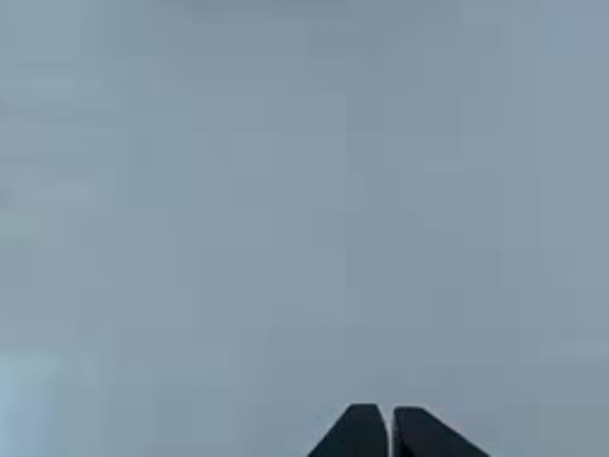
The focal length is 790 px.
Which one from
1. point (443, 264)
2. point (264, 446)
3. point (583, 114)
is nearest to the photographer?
point (264, 446)

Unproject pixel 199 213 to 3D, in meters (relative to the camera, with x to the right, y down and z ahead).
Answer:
(-0.042, -0.005, 0.315)

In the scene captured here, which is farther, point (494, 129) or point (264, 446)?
point (494, 129)

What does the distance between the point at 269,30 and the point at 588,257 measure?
0.568 feet

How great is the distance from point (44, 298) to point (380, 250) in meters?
0.134

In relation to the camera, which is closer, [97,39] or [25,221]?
[25,221]

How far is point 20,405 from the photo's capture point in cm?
27.4

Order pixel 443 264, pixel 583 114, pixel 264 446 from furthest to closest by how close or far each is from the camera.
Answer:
pixel 583 114 > pixel 443 264 > pixel 264 446

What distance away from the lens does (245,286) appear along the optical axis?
308 mm

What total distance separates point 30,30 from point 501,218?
8.37 inches

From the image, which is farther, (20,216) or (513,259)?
(513,259)

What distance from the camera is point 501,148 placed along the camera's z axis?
0.358m

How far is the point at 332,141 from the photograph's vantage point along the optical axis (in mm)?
340

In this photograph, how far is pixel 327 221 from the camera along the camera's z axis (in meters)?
0.326

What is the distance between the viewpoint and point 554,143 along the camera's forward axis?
1.198 feet

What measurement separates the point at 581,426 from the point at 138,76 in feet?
0.767

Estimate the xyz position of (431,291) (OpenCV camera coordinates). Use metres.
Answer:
(0.053, 0.027, 0.325)

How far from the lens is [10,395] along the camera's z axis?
10.80 inches

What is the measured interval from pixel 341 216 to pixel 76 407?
130 millimetres

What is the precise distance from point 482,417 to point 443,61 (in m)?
0.163

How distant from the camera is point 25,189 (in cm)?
30.3

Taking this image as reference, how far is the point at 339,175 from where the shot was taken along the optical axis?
0.335 metres

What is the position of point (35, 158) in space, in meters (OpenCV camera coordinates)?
(-0.104, -0.027, 0.308)
